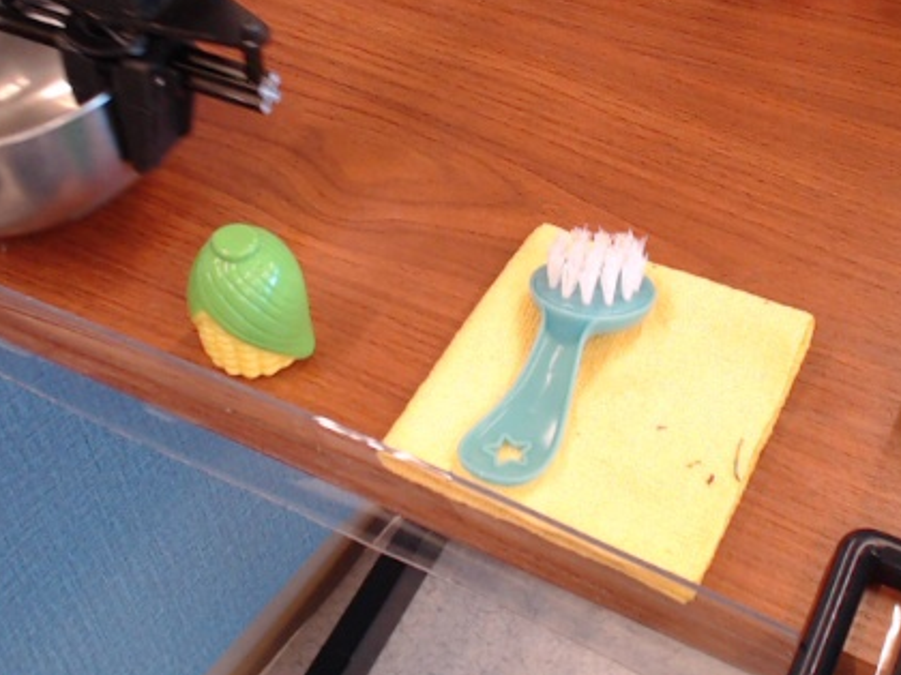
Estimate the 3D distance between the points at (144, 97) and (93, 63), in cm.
2.1
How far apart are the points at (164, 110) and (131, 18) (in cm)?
3.4
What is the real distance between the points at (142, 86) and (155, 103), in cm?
0.7
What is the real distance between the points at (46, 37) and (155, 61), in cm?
4.7
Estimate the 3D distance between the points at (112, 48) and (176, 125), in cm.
4.0
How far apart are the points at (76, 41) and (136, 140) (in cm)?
3.9
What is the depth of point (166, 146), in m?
0.442
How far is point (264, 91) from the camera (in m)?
0.424
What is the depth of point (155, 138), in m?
0.435
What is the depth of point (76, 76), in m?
0.427
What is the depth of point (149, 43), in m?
0.419
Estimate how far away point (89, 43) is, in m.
0.424
